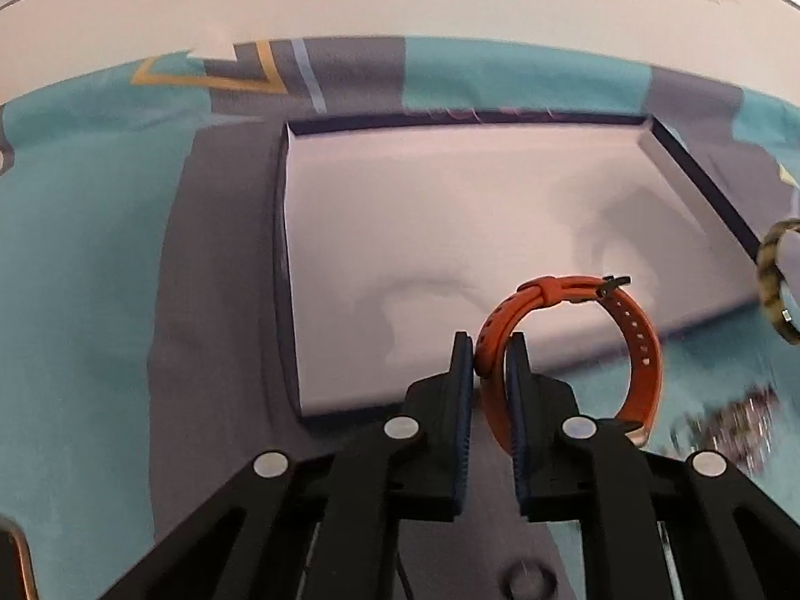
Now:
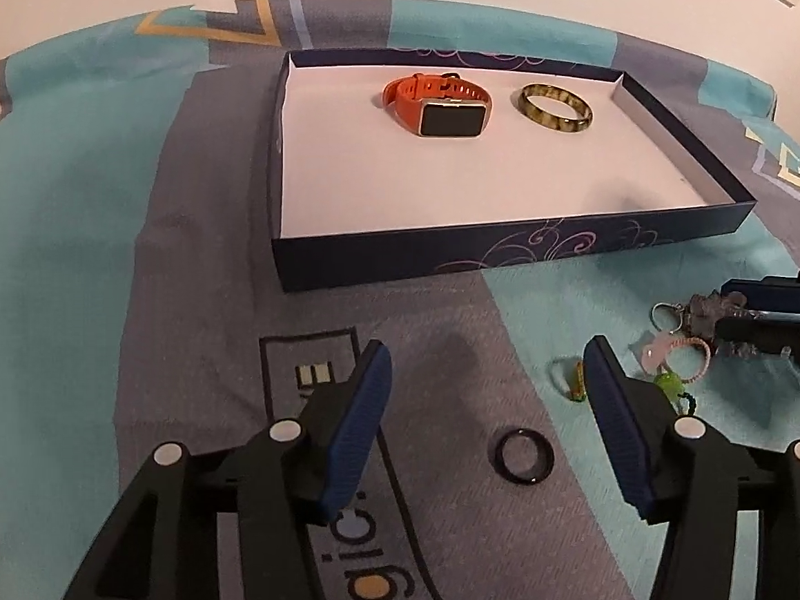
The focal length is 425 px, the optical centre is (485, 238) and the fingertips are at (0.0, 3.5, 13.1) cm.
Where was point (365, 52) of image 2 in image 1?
[372, 117]
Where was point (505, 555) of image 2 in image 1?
out of view
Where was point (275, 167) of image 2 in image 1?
[282, 291]
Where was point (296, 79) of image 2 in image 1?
[301, 148]
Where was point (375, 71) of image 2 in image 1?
[385, 136]
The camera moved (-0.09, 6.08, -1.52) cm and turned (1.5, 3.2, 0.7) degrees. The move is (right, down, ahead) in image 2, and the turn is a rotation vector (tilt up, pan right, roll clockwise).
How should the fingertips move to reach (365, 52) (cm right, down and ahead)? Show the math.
Same point in image 1: (372, 117)
Lens distortion: too large to triangulate
Depth: about 27.7 cm
Right of the camera: about -8.7 cm
Down from the camera: about -13.5 cm
From the fingertips = (right, down, depth) - fingertips = (-8.7, -13.5, 27.7) - (0.0, 3.5, 13.1) = (-8.7, -17.0, 14.6) cm
If I closed now, would that point be between the fingertips? no
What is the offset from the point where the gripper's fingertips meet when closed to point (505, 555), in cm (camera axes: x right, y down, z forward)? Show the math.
Same point in image 1: out of view, so can't triangulate
Depth: about 11.2 cm
Right of the camera: about 0.7 cm
Down from the camera: about 10.5 cm
From the fingertips = (right, down, depth) - fingertips = (0.7, 10.5, 11.2) - (0.0, 3.5, 13.1) = (0.7, 7.0, -1.9) cm
If I closed now, would that point be between the fingertips? no
